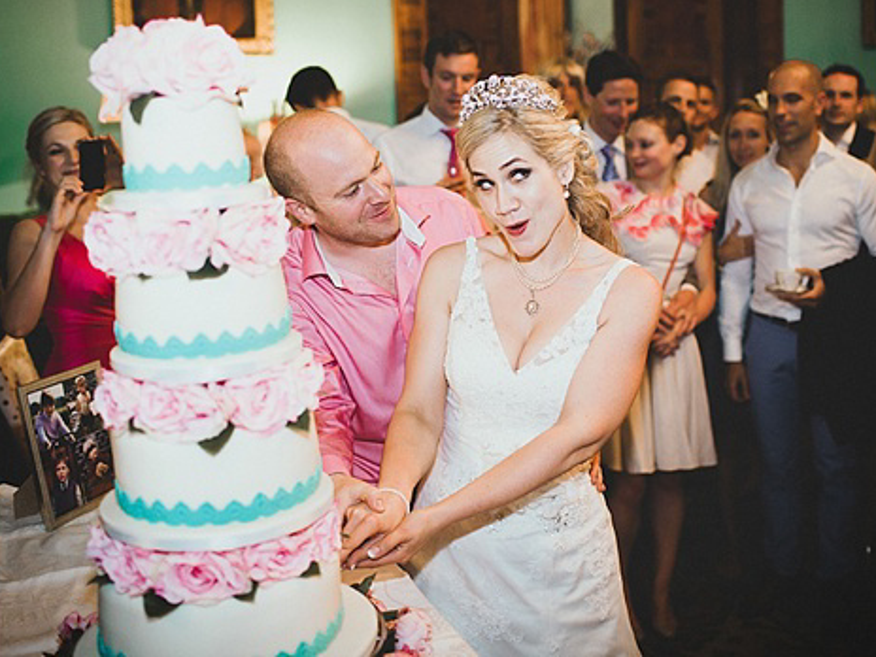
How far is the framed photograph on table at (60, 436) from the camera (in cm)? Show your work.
Edges: (60, 373), (86, 513)
Actual size ≈ 33.1 cm
Apparent size = √((86 - 60)² + (513 - 373)²) = 142 px
Focal length ≈ 1080 px
Depth = focal length × actual size / apparent size = 1080 × 33.1 / 142 = 251.7 cm
